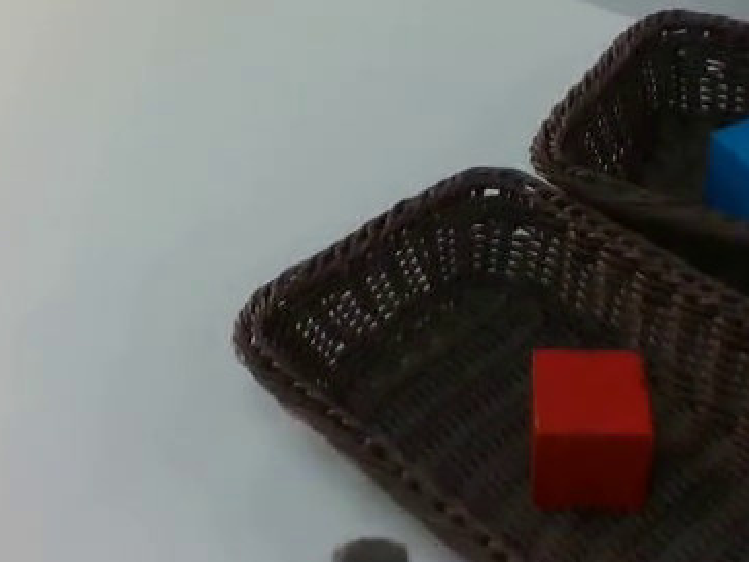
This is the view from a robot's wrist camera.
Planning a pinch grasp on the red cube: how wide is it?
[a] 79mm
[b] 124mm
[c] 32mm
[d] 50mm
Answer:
d
